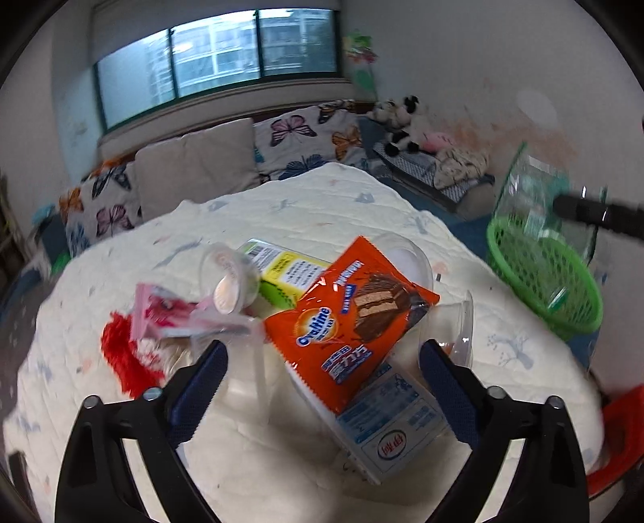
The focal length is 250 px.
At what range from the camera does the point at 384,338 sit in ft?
0.48

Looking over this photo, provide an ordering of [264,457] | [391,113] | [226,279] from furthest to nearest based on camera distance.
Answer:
[391,113] > [226,279] > [264,457]

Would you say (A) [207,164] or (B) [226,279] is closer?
(B) [226,279]

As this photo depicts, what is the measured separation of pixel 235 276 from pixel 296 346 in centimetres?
7.9

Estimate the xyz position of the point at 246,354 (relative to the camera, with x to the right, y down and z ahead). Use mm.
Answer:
(-67, 73, 210)

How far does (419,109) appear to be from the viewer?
100.4cm

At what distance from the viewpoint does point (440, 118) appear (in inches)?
39.78

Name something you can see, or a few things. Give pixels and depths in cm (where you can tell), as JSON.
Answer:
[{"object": "blue-white carton", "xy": [395, 431], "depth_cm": 12.0}, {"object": "basket", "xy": [539, 277]}, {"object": "cup", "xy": [229, 277], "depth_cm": 20.5}, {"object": "pink packet", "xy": [160, 317], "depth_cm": 16.2}, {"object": "clear tub", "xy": [245, 362]}, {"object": "bag", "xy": [535, 200]}]

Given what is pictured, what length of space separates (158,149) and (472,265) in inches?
47.51

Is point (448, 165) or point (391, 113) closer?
point (448, 165)

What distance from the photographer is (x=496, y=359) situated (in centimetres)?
18.1

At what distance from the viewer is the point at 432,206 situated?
103.3 centimetres

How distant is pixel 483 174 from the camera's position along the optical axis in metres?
0.85

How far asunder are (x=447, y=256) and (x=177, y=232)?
442 millimetres

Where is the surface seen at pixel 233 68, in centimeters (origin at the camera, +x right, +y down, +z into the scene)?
(-67.4, -157.8, 133.0)

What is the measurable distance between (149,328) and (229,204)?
0.36 metres

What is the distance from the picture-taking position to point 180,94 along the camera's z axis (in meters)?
1.29

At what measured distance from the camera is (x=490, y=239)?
0.30 metres
